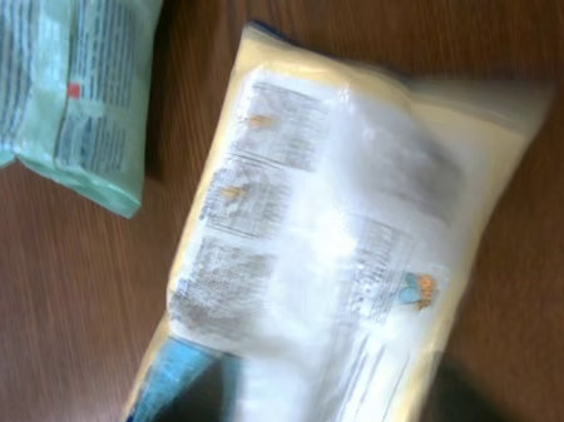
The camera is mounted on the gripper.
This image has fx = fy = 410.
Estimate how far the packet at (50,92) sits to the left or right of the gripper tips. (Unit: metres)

Something like 0.111 m left.

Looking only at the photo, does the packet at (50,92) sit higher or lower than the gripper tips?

In the photo, the packet at (50,92) appears higher than the gripper tips.

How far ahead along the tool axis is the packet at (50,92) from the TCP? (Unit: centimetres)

9.6 cm forward.

